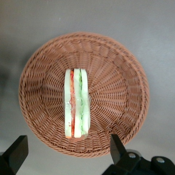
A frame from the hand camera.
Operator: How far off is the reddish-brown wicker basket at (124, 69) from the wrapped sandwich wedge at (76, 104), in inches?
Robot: Just about 5.3 in.
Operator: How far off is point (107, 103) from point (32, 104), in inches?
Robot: Just about 7.3 in.
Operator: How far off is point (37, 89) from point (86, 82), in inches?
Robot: Just about 5.2 in.
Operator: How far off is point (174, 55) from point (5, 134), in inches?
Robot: Just about 19.7 in.
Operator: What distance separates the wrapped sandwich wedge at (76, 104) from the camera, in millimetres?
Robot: About 278 mm.
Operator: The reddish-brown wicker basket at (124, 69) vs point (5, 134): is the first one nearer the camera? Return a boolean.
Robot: true
